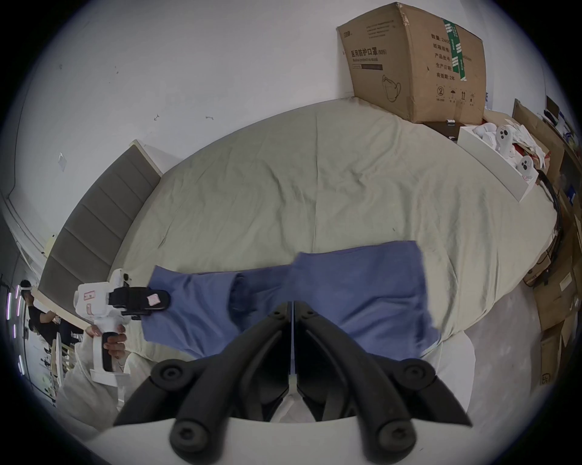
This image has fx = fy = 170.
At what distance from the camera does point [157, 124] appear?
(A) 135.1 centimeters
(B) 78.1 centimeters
(B)
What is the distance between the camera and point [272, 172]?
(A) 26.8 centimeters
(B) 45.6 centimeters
(B)
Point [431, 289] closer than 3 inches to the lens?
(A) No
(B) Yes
(A)
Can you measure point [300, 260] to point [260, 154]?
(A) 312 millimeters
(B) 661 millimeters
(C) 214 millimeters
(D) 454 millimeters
(D)
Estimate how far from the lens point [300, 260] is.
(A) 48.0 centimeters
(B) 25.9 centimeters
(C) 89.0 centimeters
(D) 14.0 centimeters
(B)
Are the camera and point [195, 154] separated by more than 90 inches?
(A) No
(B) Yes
(A)
